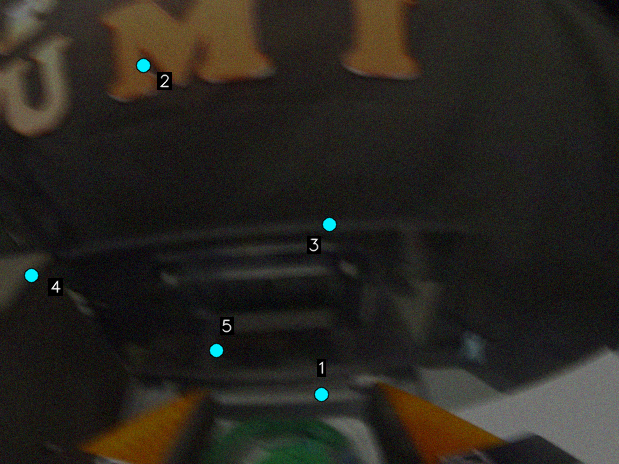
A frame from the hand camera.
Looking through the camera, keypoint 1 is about 14 inches away.
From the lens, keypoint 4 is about 9 inches away.
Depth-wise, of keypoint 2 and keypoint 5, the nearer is keypoint 5.
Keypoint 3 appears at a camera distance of 10 inches.
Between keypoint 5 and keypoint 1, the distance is 7 inches.
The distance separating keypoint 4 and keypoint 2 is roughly 24 inches.
